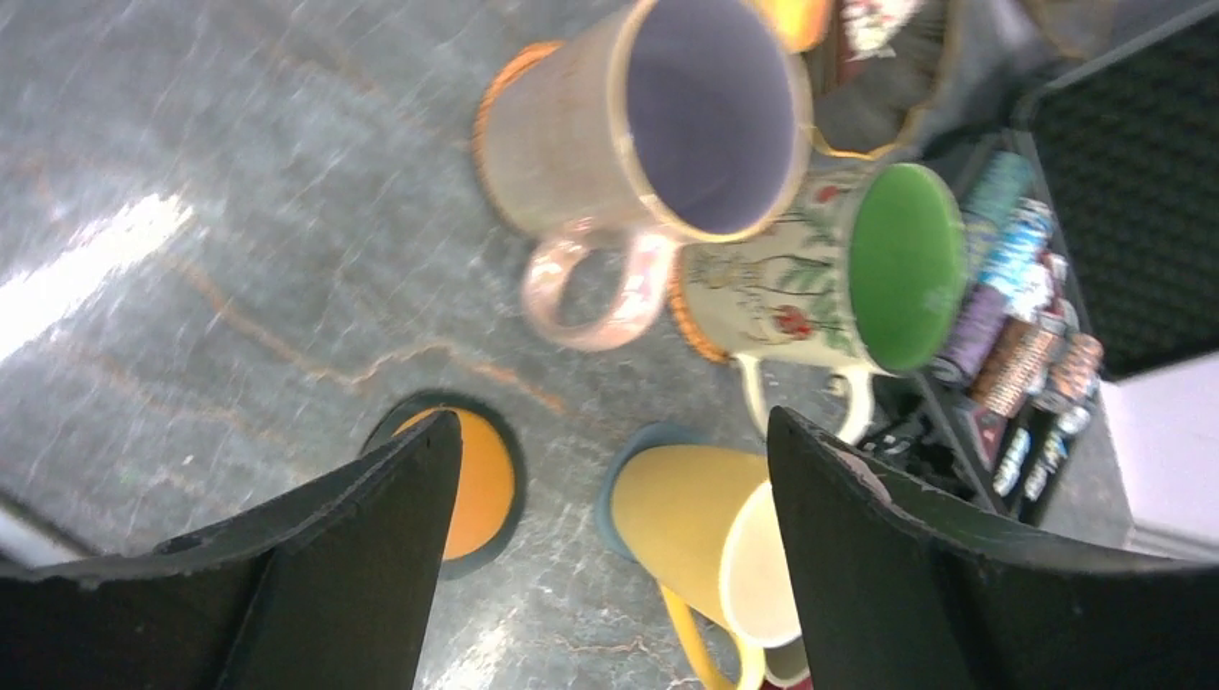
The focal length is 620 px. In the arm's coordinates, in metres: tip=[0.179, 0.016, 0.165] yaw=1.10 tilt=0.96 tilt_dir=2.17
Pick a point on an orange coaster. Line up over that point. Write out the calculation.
Orange coaster: at (482, 482)
Where the gripper would land: (415, 367)
Offset right in the image ~ 0.029 m
Offset up in the image ~ -0.058 m
Image right, in the arm's axes = (cos(yaw), sin(yaw)) = (cos(1.10), sin(1.10)) = (0.454, 0.891)
Image up, in the arm's axes = (-sin(yaw), cos(yaw)) = (-0.891, 0.454)
Move = offset right * image right + offset up * image up = 0.029 * (0.454, 0.891) + (-0.058) * (-0.891, 0.454) = (0.065, 0.000) m
Target = tip + move = (0.179, 0.016) + (0.065, 0.000) = (0.244, 0.016) m
Length of the move = sqrt(0.065**2 + 0.000**2) = 0.065 m
Lined up before moving (within 0.02 m)? 0.065 >= 0.02, so no
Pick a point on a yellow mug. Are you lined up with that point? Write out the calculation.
Yellow mug: at (705, 525)
Where the gripper would land: (415, 367)
Offset right in the image ~ 0.097 m
Offset up in the image ~ -0.069 m
Image right, in the arm's axes = (cos(yaw), sin(yaw)) = (cos(1.10), sin(1.10)) = (0.454, 0.891)
Image up, in the arm's axes = (-sin(yaw), cos(yaw)) = (-0.891, 0.454)
Move = offset right * image right + offset up * image up = 0.097 * (0.454, 0.891) + (-0.069) * (-0.891, 0.454) = (0.106, 0.055) m
Target = tip + move = (0.179, 0.016) + (0.106, 0.055) = (0.285, 0.071) m
Length of the move = sqrt(0.106**2 + 0.055**2) = 0.119 m
Lined up (within 0.02 m)? 0.119 >= 0.02, so no
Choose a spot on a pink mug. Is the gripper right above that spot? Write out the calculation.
Pink mug: at (677, 115)
Where the gripper would land: (415, 367)
Offset right in the image ~ 0.094 m
Offset up in the image ~ 0.108 m
Image right, in the arm's axes = (cos(yaw), sin(yaw)) = (cos(1.10), sin(1.10)) = (0.454, 0.891)
Image up, in the arm's axes = (-sin(yaw), cos(yaw)) = (-0.891, 0.454)
Move = offset right * image right + offset up * image up = 0.094 * (0.454, 0.891) + 0.108 * (-0.891, 0.454) = (-0.054, 0.133) m
Target = tip + move = (0.179, 0.016) + (-0.054, 0.133) = (0.125, 0.149) m
Length of the move = sqrt((-0.054)**2 + 0.133**2) = 0.144 m
Lined up (within 0.02 m)? 0.144 >= 0.02, so no
